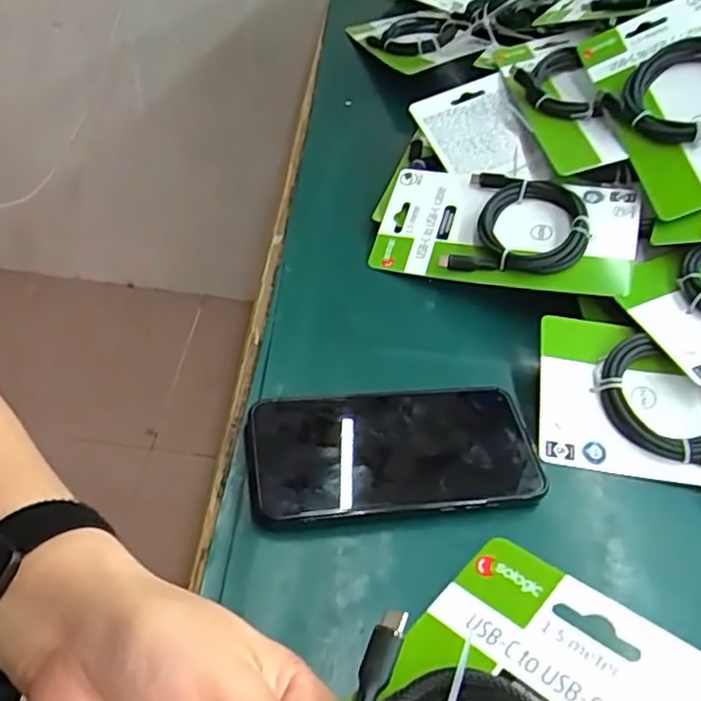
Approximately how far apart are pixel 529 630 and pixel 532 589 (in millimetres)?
17

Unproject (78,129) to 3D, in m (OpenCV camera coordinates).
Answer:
(-0.539, -0.437, 1.336)

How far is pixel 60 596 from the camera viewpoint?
22.6 centimetres

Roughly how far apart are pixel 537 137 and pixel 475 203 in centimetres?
8.3

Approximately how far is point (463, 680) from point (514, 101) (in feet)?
1.54

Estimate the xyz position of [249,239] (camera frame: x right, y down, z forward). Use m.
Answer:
(-0.214, -0.234, 1.426)

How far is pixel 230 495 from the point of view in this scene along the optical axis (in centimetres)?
34.9

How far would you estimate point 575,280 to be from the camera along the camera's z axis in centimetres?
45.8

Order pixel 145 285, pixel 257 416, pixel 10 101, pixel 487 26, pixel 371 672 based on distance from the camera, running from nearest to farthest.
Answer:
1. pixel 371 672
2. pixel 257 416
3. pixel 487 26
4. pixel 10 101
5. pixel 145 285

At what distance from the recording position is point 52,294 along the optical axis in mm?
1550

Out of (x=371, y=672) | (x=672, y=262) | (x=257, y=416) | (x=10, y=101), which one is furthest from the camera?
(x=10, y=101)

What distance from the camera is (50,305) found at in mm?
1546

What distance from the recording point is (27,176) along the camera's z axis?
4.543 ft

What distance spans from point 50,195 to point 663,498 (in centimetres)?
135.2

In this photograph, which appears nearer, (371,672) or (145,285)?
(371,672)

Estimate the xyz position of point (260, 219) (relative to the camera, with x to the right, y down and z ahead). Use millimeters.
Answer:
(-184, -268, 1385)

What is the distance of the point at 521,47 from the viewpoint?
0.61m

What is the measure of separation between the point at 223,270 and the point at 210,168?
23.4 centimetres

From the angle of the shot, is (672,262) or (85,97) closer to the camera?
(672,262)

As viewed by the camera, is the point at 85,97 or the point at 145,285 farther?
the point at 145,285

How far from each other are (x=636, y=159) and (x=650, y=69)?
0.07 metres

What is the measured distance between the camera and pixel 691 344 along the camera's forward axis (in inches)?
16.15

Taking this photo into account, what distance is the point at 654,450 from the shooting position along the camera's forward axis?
39.3 cm
